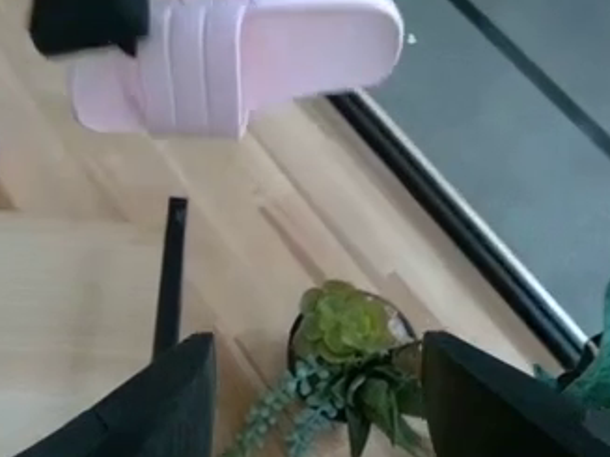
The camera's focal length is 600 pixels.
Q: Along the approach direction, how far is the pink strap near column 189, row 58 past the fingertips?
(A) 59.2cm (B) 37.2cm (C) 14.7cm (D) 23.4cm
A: D
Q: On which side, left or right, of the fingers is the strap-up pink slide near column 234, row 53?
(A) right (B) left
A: B
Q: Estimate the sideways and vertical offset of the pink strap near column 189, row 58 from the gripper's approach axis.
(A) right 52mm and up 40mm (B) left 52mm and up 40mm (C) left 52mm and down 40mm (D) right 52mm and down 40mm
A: B
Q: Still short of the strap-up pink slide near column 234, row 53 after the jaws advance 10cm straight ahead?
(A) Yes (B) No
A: A
